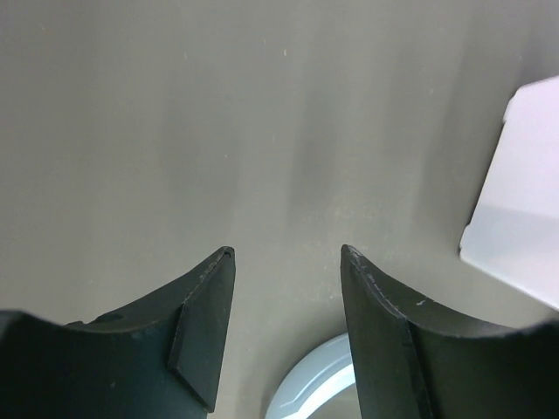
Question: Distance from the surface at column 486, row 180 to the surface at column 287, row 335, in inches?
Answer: Approximately 7.7 inches.

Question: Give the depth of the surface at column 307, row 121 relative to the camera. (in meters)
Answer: Approximately 0.238 meters.

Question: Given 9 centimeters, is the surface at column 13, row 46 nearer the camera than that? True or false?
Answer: False.

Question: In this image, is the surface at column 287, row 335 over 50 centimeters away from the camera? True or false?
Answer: False.

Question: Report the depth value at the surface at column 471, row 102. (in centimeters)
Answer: Approximately 25.5 centimeters.

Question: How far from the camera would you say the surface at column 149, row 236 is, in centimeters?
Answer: Approximately 23.4 centimeters.

